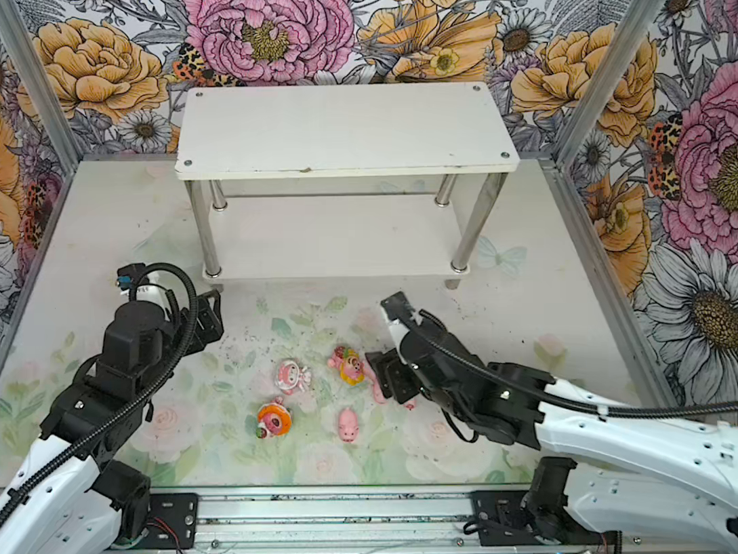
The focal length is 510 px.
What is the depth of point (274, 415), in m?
0.813
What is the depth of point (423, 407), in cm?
86.6
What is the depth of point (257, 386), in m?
0.885
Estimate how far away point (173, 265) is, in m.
0.635
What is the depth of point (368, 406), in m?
0.864
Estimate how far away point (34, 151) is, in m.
1.095
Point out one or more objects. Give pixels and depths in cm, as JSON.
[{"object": "white two-tier shelf", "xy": [380, 181], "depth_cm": 117.0}, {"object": "pink pig toy front", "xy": [348, 424], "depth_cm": 82.3}]
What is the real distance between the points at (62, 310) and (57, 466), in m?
0.510
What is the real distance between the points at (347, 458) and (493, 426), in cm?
32.3
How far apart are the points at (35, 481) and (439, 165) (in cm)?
60.5
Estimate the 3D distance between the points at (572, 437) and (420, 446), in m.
0.343
